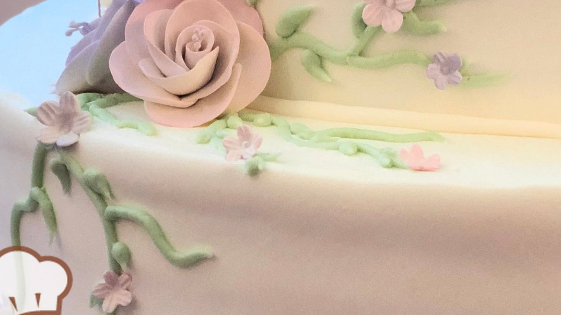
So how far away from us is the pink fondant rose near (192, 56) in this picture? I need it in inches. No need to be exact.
24
